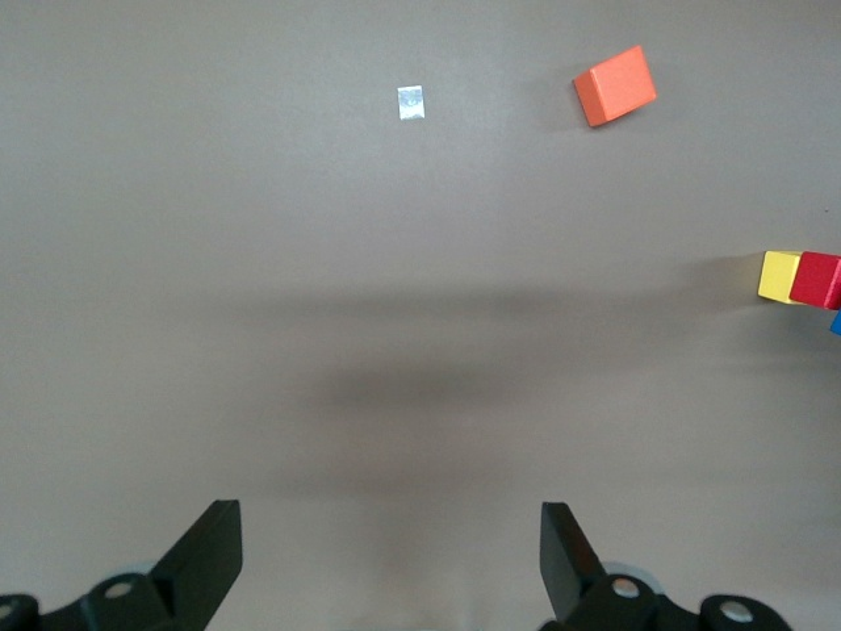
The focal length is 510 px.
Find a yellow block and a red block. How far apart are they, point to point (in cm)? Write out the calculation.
Yellow block: pixel (781, 263), depth ≈ 52.6 cm
Red block: pixel (816, 285), depth ≈ 48.0 cm
Gap across the image ≈ 2.7 cm
Depth gap = 52.6 − 48.0 = 4.6 cm
Distance = √(gap across the image² + depth gap²) = √(2.7² + 4.6²) = 5.3 cm
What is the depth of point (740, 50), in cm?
49.4
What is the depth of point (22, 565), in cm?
61.7
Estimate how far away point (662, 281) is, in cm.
55.3
